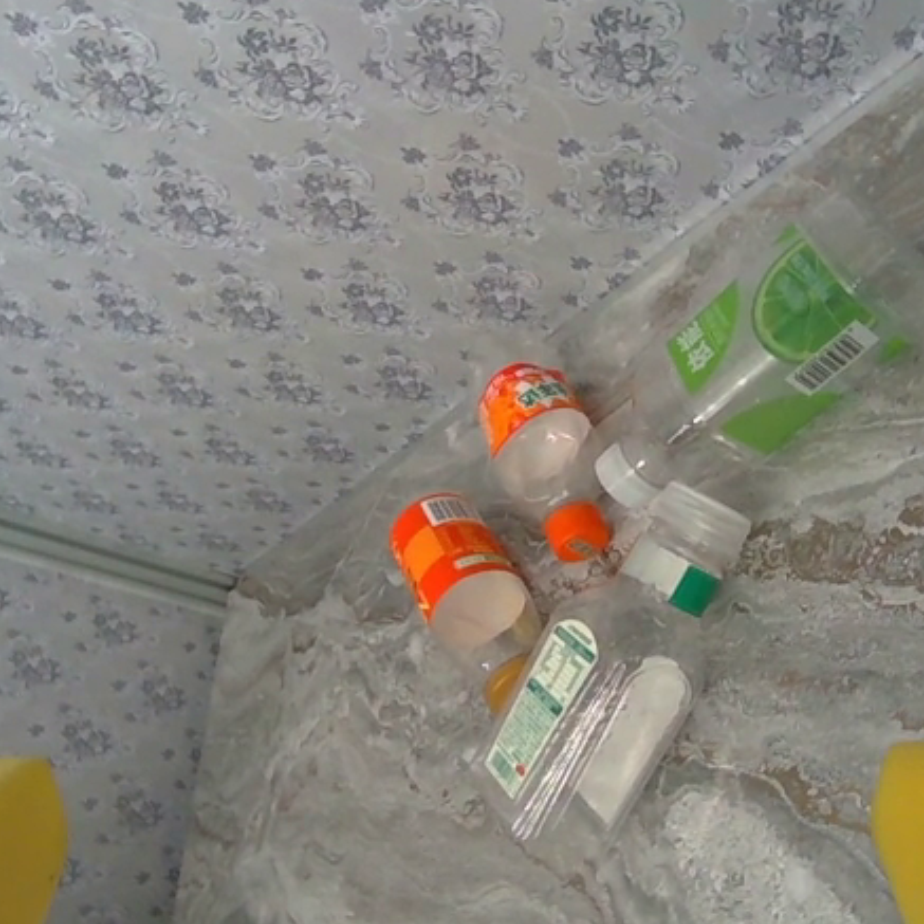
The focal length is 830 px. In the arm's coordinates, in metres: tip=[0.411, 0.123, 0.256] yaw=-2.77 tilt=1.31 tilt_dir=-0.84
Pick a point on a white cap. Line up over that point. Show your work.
White cap: pixel (629, 487)
Going straight down, the gripper lands: right of the image
Gap right in the image ~ -0.116 m
Gap up in the image ~ 0.206 m
Image right, in the arm's axes = (cos(yaw), sin(yaw)) = (cos(-2.77), sin(-2.77)) = (-0.932, -0.363)
Image up, in the arm's axes = (-sin(yaw), cos(yaw)) = (0.363, -0.932)
Move = gap right * image right + gap up * image up = -0.116 * (-0.932, -0.363) + 0.206 * (0.363, -0.932) = (0.183, -0.150) m
Target = tip + move = (0.411, 0.123) + (0.183, -0.150) = (0.594, -0.027) m
Distance to move = sqrt(0.183**2 + (-0.150)**2) = 0.237 m
Lined up to begin with (within 0.02 m)? 0.237 >= 0.02, so no
